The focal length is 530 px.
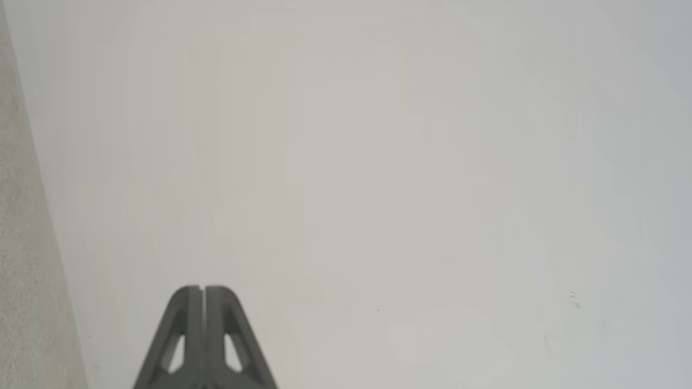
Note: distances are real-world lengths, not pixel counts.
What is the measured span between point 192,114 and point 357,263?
264 millimetres

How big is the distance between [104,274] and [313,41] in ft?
1.258

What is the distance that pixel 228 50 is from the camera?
1.729 feet

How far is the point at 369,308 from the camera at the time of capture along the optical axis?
0.691 metres

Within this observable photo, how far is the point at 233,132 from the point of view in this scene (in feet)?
1.858

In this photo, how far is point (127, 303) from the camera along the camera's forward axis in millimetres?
661

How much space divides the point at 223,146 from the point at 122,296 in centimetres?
25.8

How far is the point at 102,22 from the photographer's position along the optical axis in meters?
0.491

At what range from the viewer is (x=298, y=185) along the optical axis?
603 millimetres

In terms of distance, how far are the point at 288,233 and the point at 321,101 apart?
0.160m

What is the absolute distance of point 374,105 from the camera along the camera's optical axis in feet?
1.875

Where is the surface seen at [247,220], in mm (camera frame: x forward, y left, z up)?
(615, 114, -30)

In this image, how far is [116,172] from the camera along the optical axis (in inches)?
22.34

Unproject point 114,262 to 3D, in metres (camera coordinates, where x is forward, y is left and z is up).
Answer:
(0.627, 0.288, -0.086)

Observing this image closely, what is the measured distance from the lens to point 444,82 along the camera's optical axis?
56.5 centimetres

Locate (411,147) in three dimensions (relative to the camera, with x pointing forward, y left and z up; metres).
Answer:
(0.596, -0.064, 0.048)

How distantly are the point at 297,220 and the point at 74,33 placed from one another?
12.33 inches

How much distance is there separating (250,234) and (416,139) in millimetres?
211
